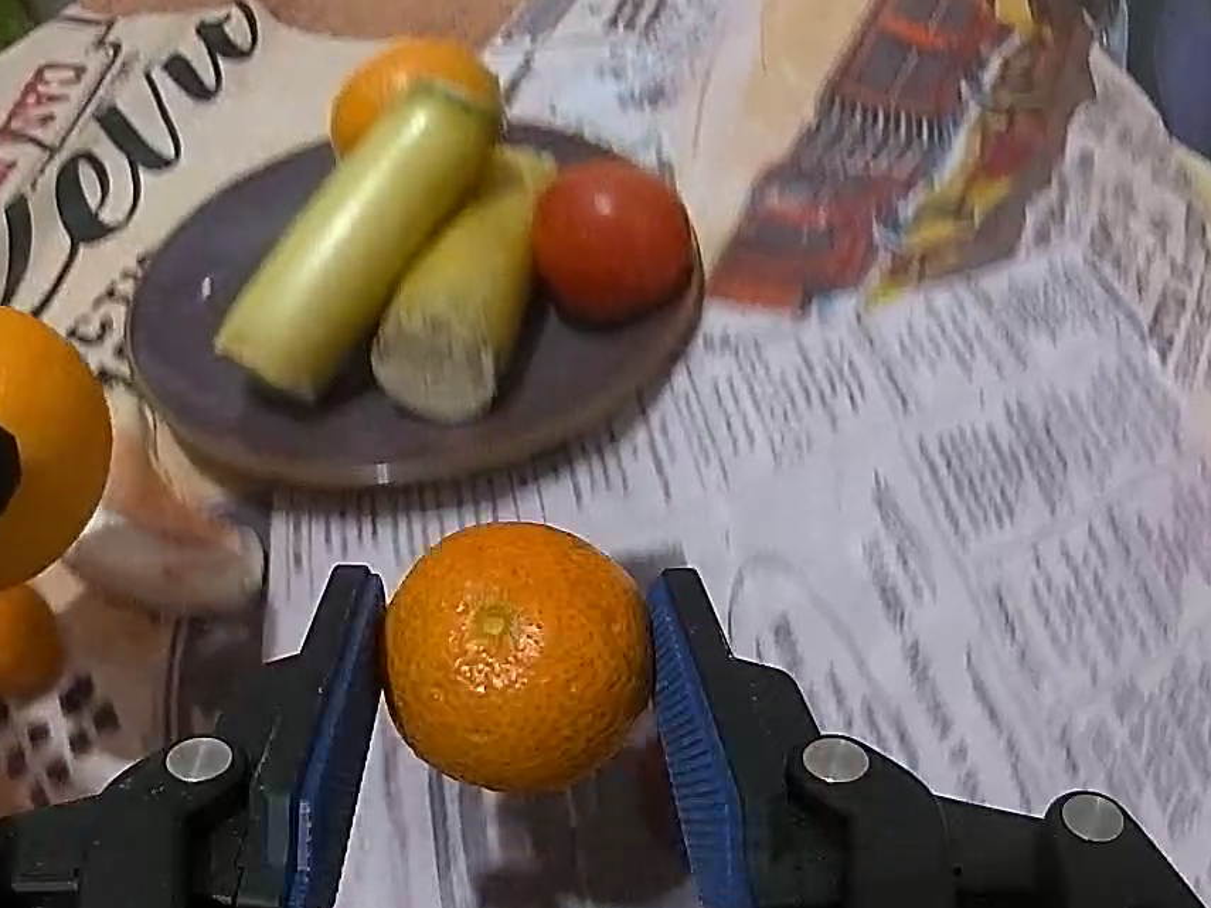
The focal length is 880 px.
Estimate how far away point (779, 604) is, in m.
0.206
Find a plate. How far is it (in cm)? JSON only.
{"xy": [568, 381], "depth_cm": 25.4}
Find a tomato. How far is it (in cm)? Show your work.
Position in the image: (615, 247)
Edge pixels: (599, 160), (626, 319)
Apparent size = √((626 − 599)² + (319 − 160)²) = 161 px
Real size ≈ 5.0 cm
Distance from the camera = focal length × real size / apparent size = 880 × 5.0 / 161 = 27.3 cm
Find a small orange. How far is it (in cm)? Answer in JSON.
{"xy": [513, 631], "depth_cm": 10.4}
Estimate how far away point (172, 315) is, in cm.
29.0
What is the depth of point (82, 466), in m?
0.151
